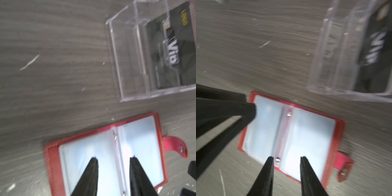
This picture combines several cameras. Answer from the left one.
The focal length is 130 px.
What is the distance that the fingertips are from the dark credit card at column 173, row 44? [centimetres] 14.3
